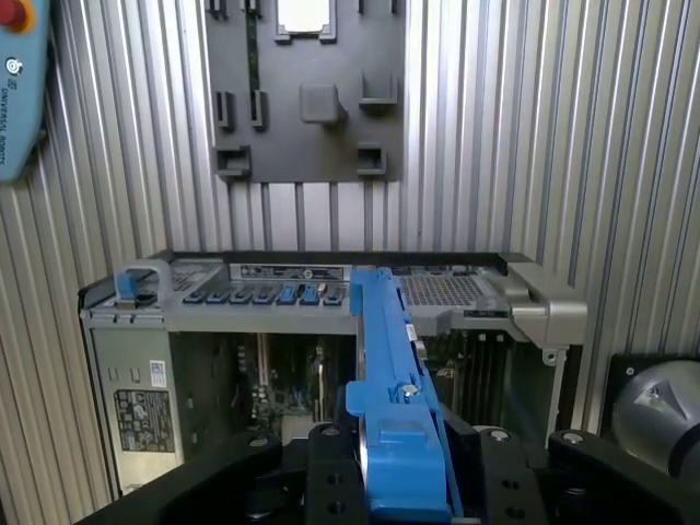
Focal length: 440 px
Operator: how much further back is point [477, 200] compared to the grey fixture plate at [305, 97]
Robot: Point [477, 200] sits deeper in the scene than the grey fixture plate at [305, 97], by 15.2 cm.
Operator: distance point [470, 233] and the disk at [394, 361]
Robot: Going straight from point [470, 233] to the disk at [394, 361] covers 37.3 cm.
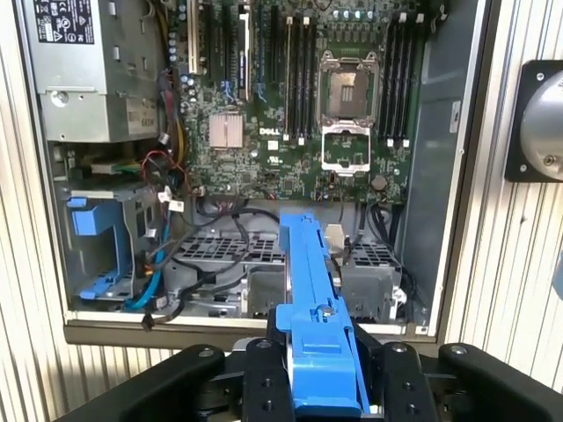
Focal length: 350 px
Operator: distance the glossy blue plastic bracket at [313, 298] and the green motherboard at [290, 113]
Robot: Going straight from the glossy blue plastic bracket at [313, 298] to the green motherboard at [290, 113] covers 36.2 cm.
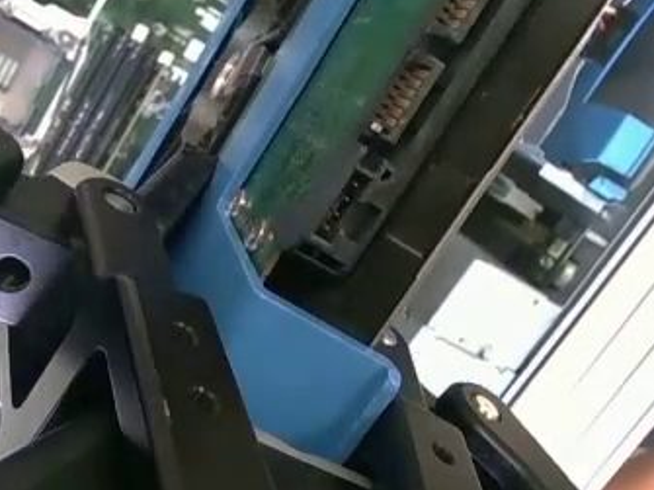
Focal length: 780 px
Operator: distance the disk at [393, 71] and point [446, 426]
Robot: Going straight from the disk at [393, 71] to point [446, 426] covers 5.3 cm.
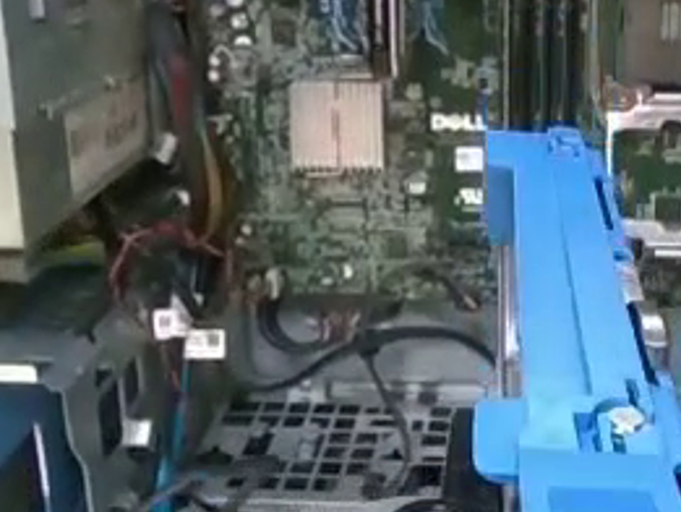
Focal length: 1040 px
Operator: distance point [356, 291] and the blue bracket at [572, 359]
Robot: Going straight from point [356, 291] to the blue bracket at [572, 359] covers 38.7 cm.
